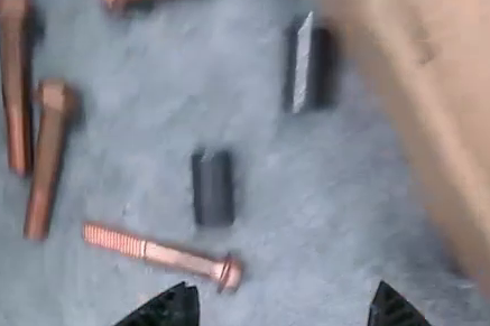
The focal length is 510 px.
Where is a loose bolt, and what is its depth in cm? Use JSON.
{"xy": [162, 255], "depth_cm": 23.4}
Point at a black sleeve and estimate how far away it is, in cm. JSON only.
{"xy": [213, 186], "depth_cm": 22.3}
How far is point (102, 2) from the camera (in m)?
0.20
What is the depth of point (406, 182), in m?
0.23
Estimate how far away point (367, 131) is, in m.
0.22
